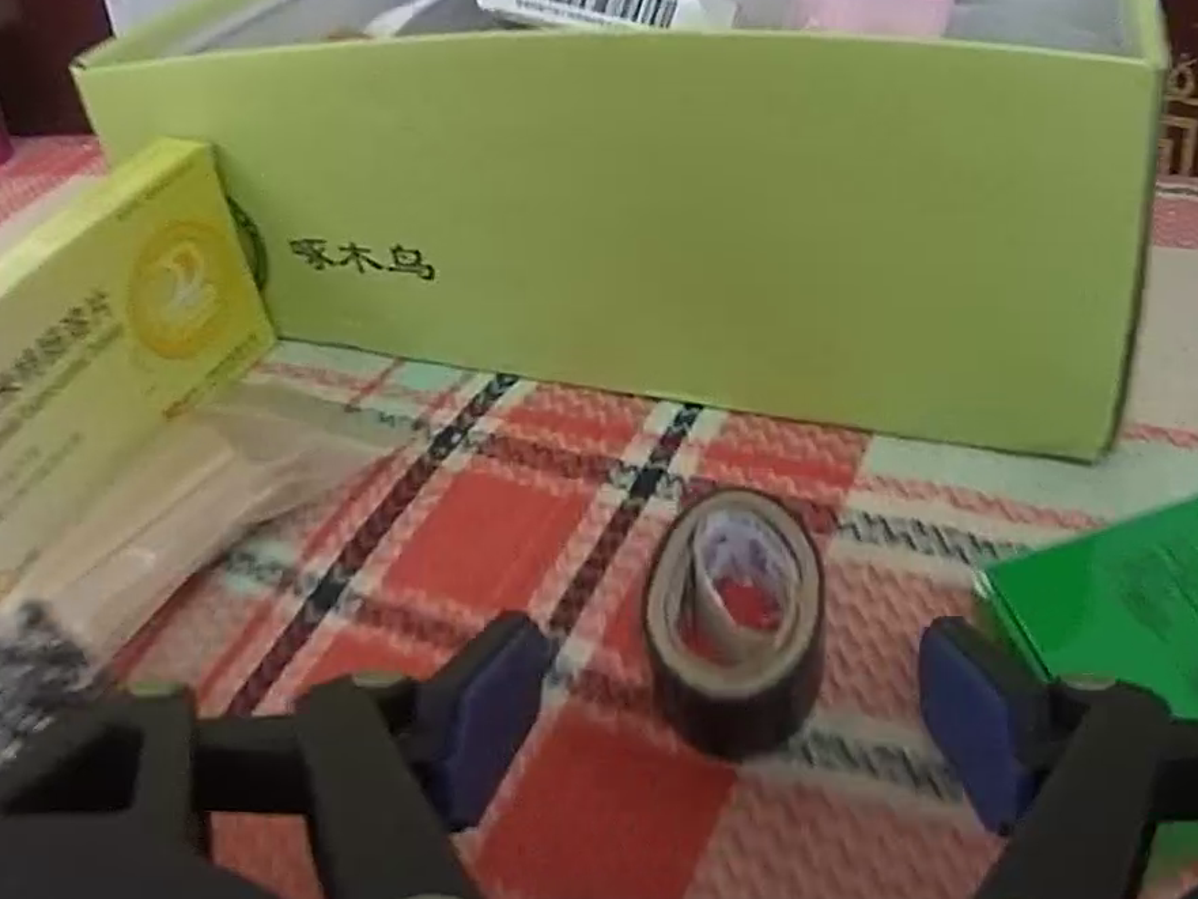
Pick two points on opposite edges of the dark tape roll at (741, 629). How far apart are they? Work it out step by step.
Actual size ≈ 2.5 cm
Edge pixels: (639, 619), (823, 623)
Size in the image = √((823 - 639)² + (623 - 619)²) = 184 px
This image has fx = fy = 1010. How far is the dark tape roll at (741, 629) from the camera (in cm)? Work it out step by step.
Depth = focal length · actual size / size in the image = 1010 · 2.5 / 184 = 13.7 cm
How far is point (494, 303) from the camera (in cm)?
23.4
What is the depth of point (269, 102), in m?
0.217
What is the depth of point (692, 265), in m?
0.207
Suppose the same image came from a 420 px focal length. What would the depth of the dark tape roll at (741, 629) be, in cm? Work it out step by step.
Depth = focal length · actual size / size in the image = 420 · 2.5 / 184 = 5.7 cm
